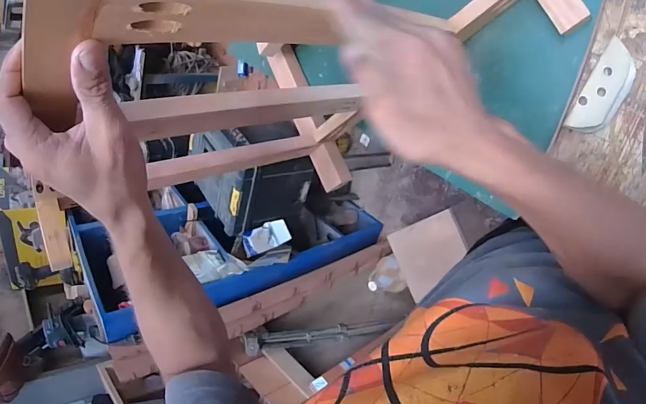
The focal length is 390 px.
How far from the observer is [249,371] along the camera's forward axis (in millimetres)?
1226

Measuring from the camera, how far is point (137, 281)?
11.30 inches

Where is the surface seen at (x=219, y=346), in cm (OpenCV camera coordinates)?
(-10.5, 14.8, 36.7)

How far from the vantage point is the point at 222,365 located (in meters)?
0.368

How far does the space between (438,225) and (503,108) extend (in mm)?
917

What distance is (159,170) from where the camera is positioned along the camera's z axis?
1.486 ft

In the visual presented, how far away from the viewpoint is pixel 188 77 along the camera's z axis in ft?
7.439

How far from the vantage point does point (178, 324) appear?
321 mm

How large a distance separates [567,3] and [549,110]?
11.8 cm

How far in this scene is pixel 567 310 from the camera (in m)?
0.292

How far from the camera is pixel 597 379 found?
0.550 ft

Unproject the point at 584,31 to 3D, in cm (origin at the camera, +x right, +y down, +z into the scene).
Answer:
(27.1, -17.0, 31.1)

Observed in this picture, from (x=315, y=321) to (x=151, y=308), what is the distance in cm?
119.9

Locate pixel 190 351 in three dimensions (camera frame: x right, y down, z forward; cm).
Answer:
(-12.7, 14.6, 34.1)

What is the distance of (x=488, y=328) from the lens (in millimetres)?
316

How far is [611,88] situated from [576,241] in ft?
0.698
